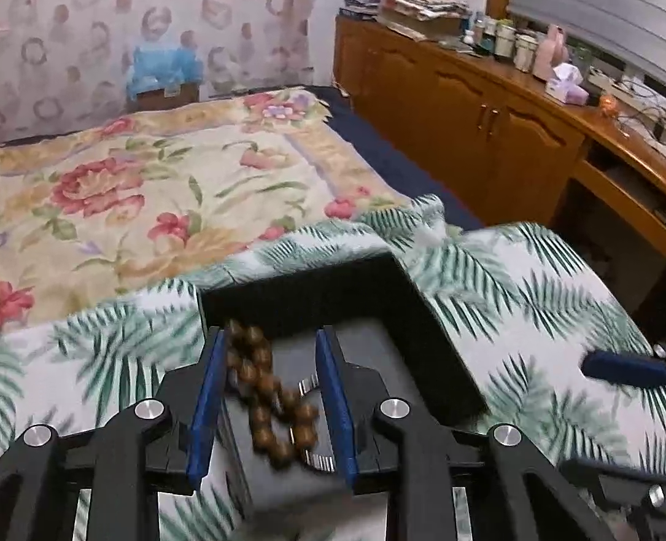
**Question:** need distance pixel (256, 539) to pixel (181, 11)
(Unit: m) Tell me briefly.
**Answer:** Measured in 3D, the distance from pixel (256, 539) to pixel (181, 11) is 1.995 meters.

**Question:** need distance pixel (541, 253) to pixel (446, 446)
(Unit: m) Tell me briefly.
**Answer:** Measured in 3D, the distance from pixel (541, 253) to pixel (446, 446) is 0.358 meters.

**Question:** need distance pixel (89, 415) to pixel (545, 185)
(Unit: m) Tell me briefly.
**Answer:** Measured in 3D, the distance from pixel (89, 415) to pixel (545, 185) is 1.349 meters.

**Question:** Identify the one closer to the camera: pixel (124, 29) or pixel (545, 185). Tell me briefly.
**Answer:** Out of pixel (124, 29) and pixel (545, 185), closest to the camera is pixel (545, 185).

**Question:** What depth does the camera see pixel (541, 253) at in m? Tell me briefly.
**Answer:** Relative to the camera, pixel (541, 253) sits at a depth of 0.362 meters.

